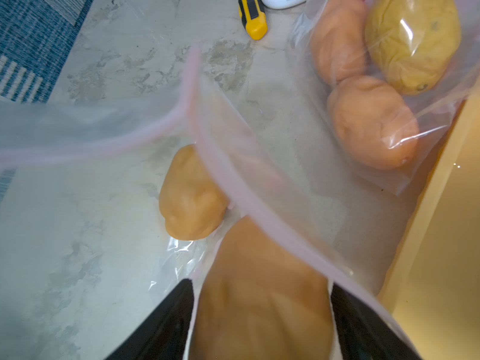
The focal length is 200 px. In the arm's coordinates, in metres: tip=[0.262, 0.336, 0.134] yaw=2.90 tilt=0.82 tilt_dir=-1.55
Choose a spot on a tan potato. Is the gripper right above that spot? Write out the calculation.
Tan potato: pixel (374, 121)
Where the gripper would land: (294, 271)
Error right in the image ~ 0.077 m
Error up in the image ~ 0.112 m
Image right, in the arm's axes = (cos(yaw), sin(yaw)) = (cos(2.90), sin(2.90)) = (-0.971, 0.239)
Image up, in the arm's axes = (-sin(yaw), cos(yaw)) = (-0.239, -0.971)
Move = error right * image right + error up * image up = 0.077 * (-0.971, 0.239) + 0.112 * (-0.239, -0.971) = (-0.102, -0.090) m
Goal = tip + move = (0.262, 0.336) + (-0.102, -0.090) = (0.160, 0.246) m
Length of the move = sqrt((-0.102)**2 + (-0.090)**2) = 0.136 m
Lined up (within 0.02 m)? 0.136 >= 0.02, so no
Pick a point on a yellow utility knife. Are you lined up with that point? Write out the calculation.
Yellow utility knife: pixel (252, 14)
Where the gripper would land: (294, 271)
Error right in the image ~ -0.045 m
Error up in the image ~ 0.320 m
Image right, in the arm's axes = (cos(yaw), sin(yaw)) = (cos(2.90), sin(2.90)) = (-0.971, 0.239)
Image up, in the arm's axes = (-sin(yaw), cos(yaw)) = (-0.239, -0.971)
Move = error right * image right + error up * image up = -0.045 * (-0.971, 0.239) + 0.320 * (-0.239, -0.971) = (-0.033, -0.321) m
Goal = tip + move = (0.262, 0.336) + (-0.033, -0.321) = (0.229, 0.015) m
Length of the move = sqrt((-0.033)**2 + (-0.321)**2) = 0.323 m
Lined up (within 0.02 m)? 0.323 >= 0.02, so no
